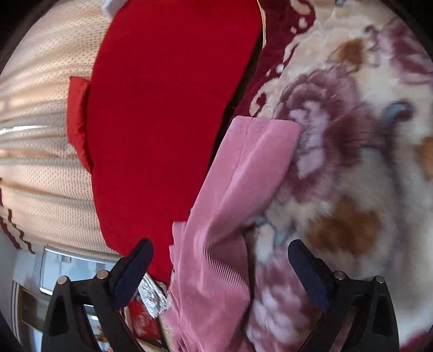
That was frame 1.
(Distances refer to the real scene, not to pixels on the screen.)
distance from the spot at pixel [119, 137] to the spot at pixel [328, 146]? Just about 57.1 cm.
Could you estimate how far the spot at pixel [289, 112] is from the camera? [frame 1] 19.0 cm from the camera.
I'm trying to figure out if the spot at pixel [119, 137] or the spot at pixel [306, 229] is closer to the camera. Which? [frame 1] The spot at pixel [306, 229] sits closer.
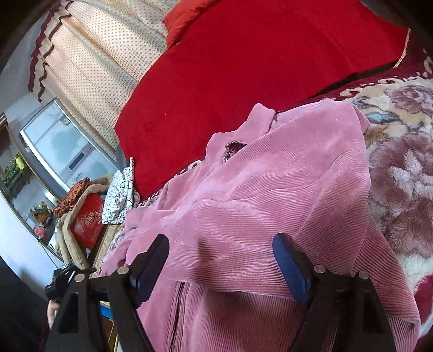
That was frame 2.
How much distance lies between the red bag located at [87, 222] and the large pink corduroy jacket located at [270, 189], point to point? About 95.8 cm.
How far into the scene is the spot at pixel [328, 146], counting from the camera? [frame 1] Around 13.4 cm.
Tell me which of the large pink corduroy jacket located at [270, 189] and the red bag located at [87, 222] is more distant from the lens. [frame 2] The red bag sits farther back.
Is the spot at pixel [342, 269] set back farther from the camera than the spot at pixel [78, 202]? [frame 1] Nope.
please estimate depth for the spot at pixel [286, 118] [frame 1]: About 19.4 cm.
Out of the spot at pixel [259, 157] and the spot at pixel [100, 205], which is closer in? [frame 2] The spot at pixel [259, 157].
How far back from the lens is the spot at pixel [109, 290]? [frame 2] I'd say 5.4 cm.
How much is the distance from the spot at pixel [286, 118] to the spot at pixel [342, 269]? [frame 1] Roughly 18.8 cm.
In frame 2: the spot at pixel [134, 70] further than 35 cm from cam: Yep.
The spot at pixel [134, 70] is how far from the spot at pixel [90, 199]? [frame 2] ~81.4 cm
